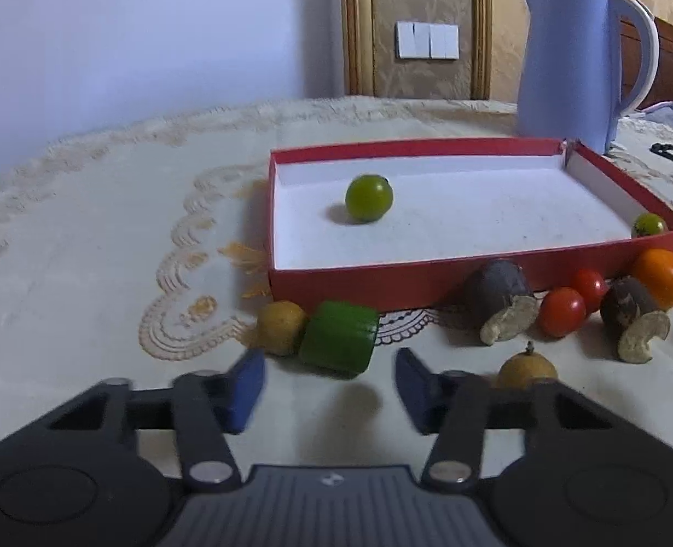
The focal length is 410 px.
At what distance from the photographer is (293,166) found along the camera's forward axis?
352mm

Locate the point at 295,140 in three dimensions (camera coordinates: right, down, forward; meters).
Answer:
(-0.050, -0.162, 0.478)

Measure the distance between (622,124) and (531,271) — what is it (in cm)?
67.6

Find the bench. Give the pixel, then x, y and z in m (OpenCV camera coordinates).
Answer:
(68, 249), at (-0.224, -0.017, 0.289)

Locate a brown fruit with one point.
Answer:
[526,373]

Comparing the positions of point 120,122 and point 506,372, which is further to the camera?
point 120,122

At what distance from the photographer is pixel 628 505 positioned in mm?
44

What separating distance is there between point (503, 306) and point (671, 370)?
0.381 ft

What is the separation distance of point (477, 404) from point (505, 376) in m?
0.087

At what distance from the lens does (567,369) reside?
0.589 feet

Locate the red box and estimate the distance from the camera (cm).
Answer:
(398, 285), 20.8 cm

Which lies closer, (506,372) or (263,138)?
(506,372)

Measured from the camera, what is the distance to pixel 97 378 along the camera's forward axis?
18.1 centimetres

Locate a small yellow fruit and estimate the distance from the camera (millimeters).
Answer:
(280, 327), 187 millimeters

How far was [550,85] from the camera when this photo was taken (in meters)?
0.434

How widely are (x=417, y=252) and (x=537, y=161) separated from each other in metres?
0.216

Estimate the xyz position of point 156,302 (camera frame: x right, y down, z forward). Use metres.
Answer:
(-0.111, 0.019, 0.233)

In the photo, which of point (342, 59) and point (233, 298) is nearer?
point (233, 298)

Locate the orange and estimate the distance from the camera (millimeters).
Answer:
(660,278), 194 millimeters

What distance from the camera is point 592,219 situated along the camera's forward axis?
301 millimetres

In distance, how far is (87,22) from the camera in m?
0.680

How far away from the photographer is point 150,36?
75.6cm
